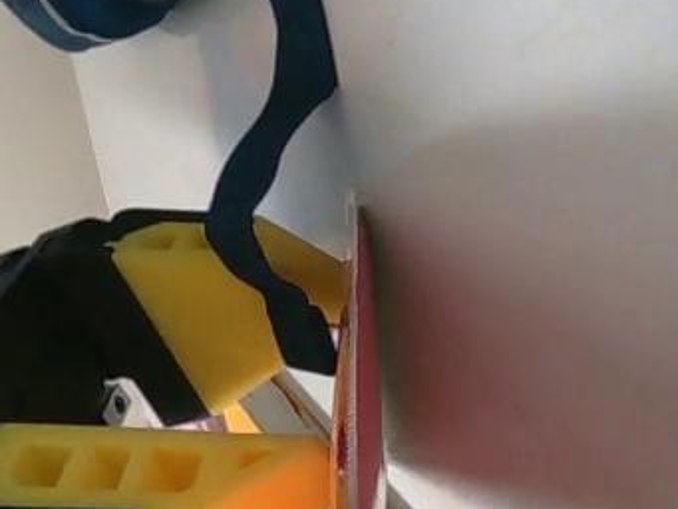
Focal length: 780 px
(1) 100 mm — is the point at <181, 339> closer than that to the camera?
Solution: no
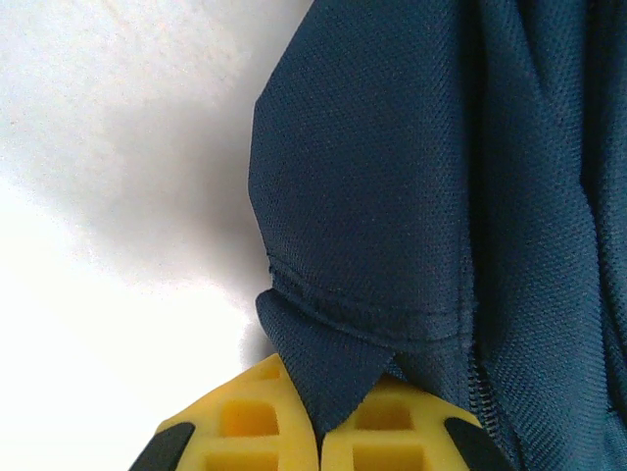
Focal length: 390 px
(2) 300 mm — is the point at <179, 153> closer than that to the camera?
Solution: yes
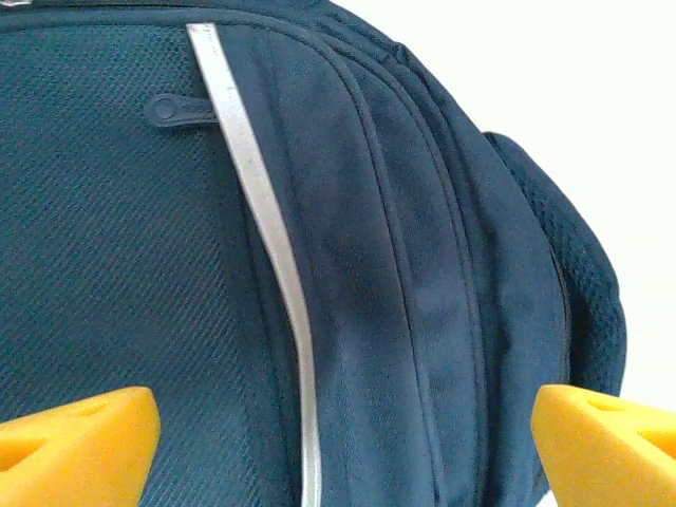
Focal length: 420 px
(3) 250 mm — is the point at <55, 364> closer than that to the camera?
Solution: yes
